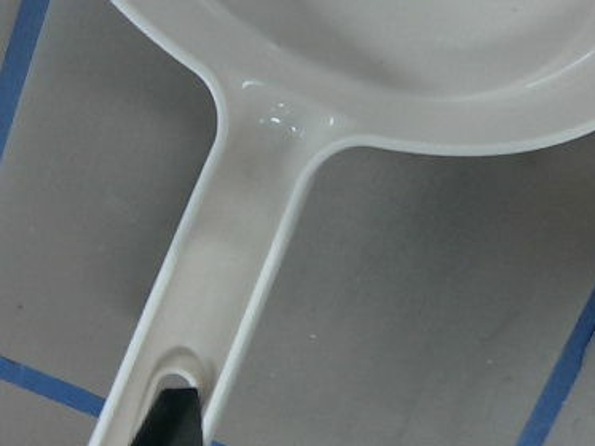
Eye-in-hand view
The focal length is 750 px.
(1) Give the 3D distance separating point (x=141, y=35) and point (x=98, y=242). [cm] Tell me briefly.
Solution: The Euclidean distance from point (x=141, y=35) to point (x=98, y=242) measures 8 centimetres.
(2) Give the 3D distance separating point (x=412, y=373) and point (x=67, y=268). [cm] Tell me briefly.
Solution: The Euclidean distance from point (x=412, y=373) to point (x=67, y=268) measures 15 centimetres.
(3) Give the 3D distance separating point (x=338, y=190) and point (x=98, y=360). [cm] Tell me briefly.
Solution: The Euclidean distance from point (x=338, y=190) to point (x=98, y=360) measures 12 centimetres.
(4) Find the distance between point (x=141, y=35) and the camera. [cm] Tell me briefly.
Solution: From where the picture was taken, point (x=141, y=35) is about 29 centimetres away.
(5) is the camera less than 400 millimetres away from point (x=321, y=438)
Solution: Yes.
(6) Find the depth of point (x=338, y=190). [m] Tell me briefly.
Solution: The distance from the camera to point (x=338, y=190) is 0.30 metres.
